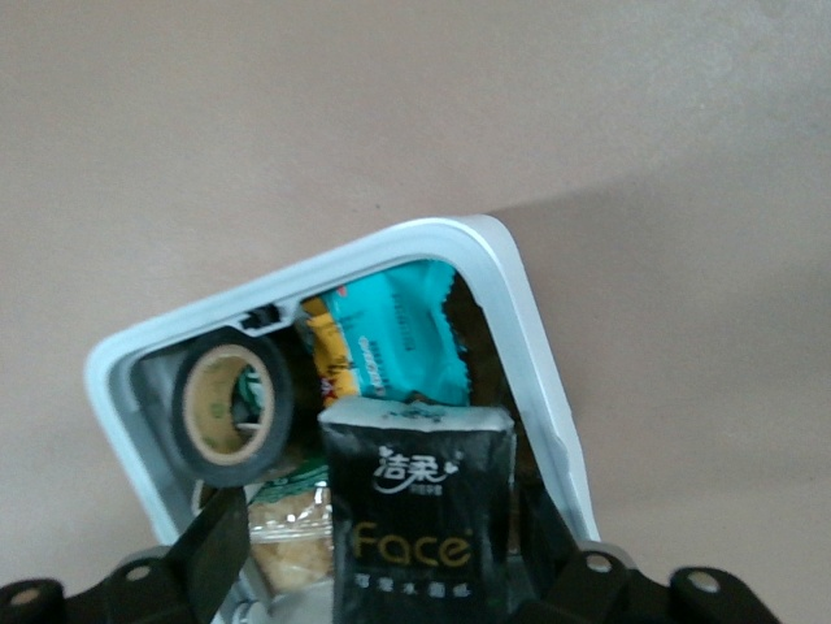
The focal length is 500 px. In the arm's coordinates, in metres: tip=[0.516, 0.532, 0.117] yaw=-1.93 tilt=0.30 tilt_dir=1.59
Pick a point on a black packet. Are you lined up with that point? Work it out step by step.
Black packet: at (416, 521)
Going straight down, the gripper lands at: (385, 497)
Error right in the picture ~ 0.017 m
Error up in the picture ~ 0.009 m (measured in the arm's xy plane; from this camera angle, the point appears below the landing spot)
Picture right, in the arm's axes = (cos(yaw), sin(yaw)) = (cos(-1.93), sin(-1.93)) = (-0.352, -0.936)
Picture up, in the arm's axes = (-sin(yaw), cos(yaw)) = (0.936, -0.352)
Move = error right * picture right + error up * picture up = 0.017 * (-0.352, -0.936) + 0.009 * (0.936, -0.352) = (0.002, -0.019) m
Target = tip + move = (0.516, 0.532) + (0.002, -0.019) = (0.518, 0.513) m
Length of the move = sqrt(0.002**2 + (-0.019)**2) = 0.019 m
Lined up (within 0.02 m)? 0.019 < 0.02, so yes
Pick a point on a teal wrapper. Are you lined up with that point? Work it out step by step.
Teal wrapper: at (396, 346)
Going straight down, the gripper lands at: (385, 497)
Error right in the picture ~ 0.006 m
Error up in the picture ~ 0.052 m
Picture right, in the arm's axes = (cos(yaw), sin(yaw)) = (cos(-1.93), sin(-1.93)) = (-0.352, -0.936)
Picture up, in the arm's axes = (-sin(yaw), cos(yaw)) = (0.936, -0.352)
Move = error right * picture right + error up * picture up = 0.006 * (-0.352, -0.936) + 0.052 * (0.936, -0.352) = (0.047, -0.024) m
Target = tip + move = (0.516, 0.532) + (0.047, -0.024) = (0.563, 0.508) m
Length of the move = sqrt(0.047**2 + (-0.024)**2) = 0.053 m
Lined up (within 0.02 m)? 0.053 >= 0.02, so no
